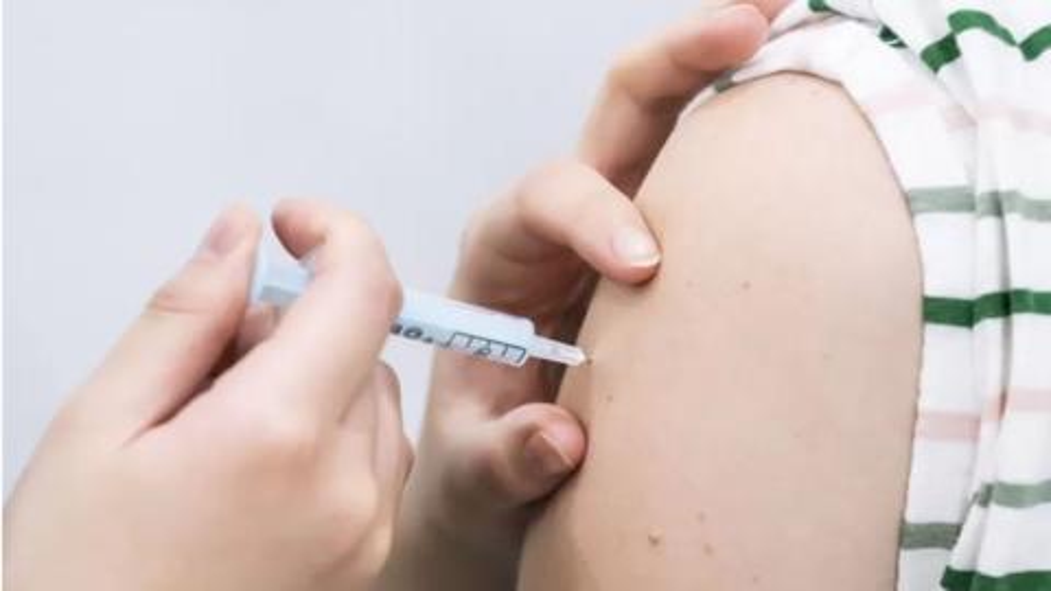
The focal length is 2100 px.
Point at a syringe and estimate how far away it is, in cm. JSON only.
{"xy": [432, 320], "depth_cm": 50.2}
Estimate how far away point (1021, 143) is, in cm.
45.3
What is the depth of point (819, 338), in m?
0.461
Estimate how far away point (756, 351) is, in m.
0.467
